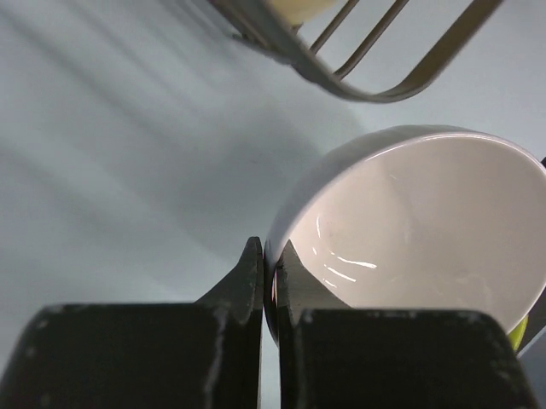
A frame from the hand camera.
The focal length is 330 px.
From the viewpoint of this photo, the spot at (18, 149) is 16 centimetres away.
Relative to the camera, the spot at (147, 313) sits at a depth of 3 centimetres.
The distance from the camera to the small white bowl at pixel (426, 230) comes out to 17 centimetres.
